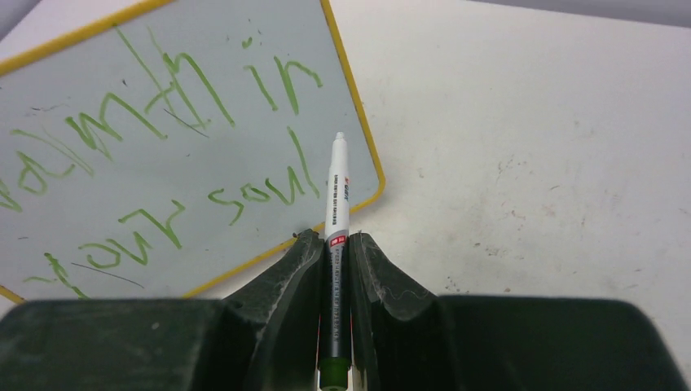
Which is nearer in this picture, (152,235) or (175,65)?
(175,65)

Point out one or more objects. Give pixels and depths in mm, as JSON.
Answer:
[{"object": "white marker", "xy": [336, 195], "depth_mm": 156}]

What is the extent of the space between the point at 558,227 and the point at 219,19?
12.65 inches

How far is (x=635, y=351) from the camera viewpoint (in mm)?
29

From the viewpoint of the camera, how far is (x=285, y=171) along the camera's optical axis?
0.281 m

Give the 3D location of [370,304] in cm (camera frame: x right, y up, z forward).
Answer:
(0.6, -2.3, 7.3)

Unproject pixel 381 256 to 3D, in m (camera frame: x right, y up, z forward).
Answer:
(0.012, -0.019, 0.108)

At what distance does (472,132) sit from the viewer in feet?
1.233

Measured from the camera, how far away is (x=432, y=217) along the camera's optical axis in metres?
0.340

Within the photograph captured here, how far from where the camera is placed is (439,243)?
1.074 feet

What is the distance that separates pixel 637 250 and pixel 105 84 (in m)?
0.423

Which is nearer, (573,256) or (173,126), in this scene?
(173,126)

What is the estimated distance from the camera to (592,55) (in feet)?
1.314

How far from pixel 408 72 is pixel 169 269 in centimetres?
33.2

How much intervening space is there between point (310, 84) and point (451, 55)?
0.252 m

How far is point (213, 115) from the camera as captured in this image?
0.238 m

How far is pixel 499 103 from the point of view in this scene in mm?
388

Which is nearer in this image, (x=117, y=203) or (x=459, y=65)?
(x=117, y=203)
